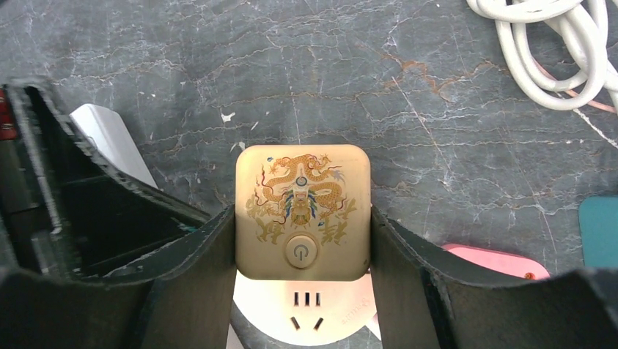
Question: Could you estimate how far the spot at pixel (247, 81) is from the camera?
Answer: The depth is 0.234 m.

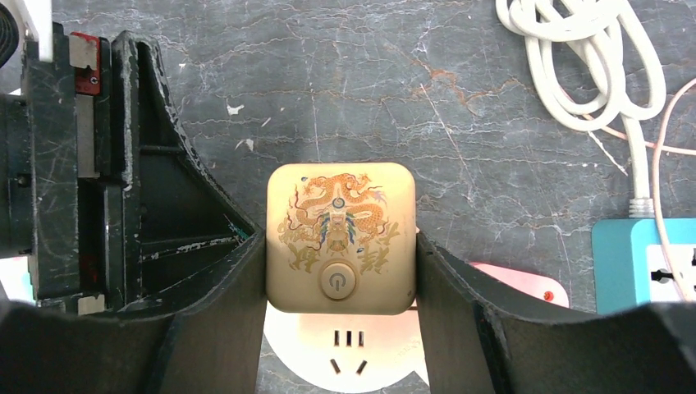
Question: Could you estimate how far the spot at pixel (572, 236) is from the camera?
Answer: The depth is 0.220 m.

